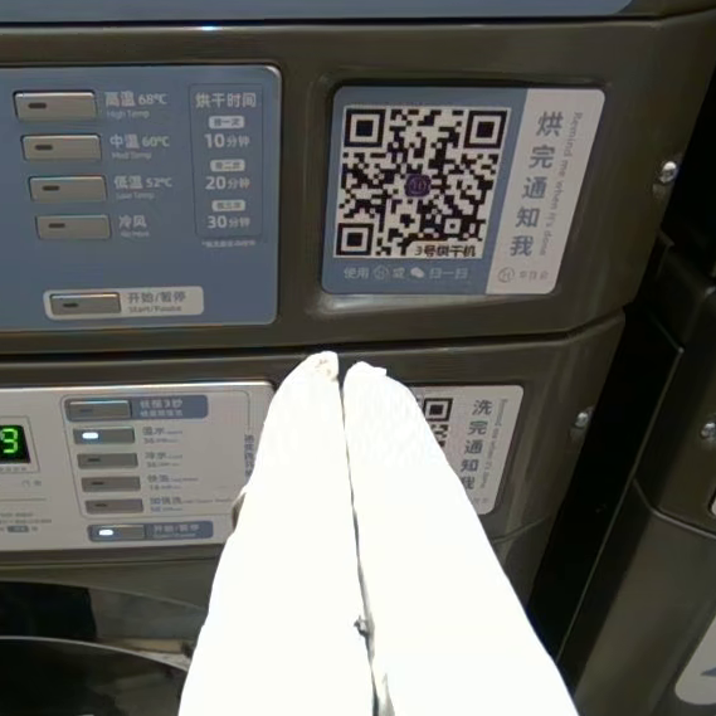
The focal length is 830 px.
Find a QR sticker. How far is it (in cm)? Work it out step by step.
Position in the image: (423, 152)
Opposite edges: (338, 181), (494, 183)
Apparent size = sqrt((494 - 338)^2 + (183 - 181)^2) = 156 px
Actual size: about 6.2 cm
Distance = focal length * actual size / apparent size = 830 * 6.2 / 156 = 33.0 cm
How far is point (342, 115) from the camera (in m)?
0.300
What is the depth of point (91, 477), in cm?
40.2
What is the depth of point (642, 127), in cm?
31.8
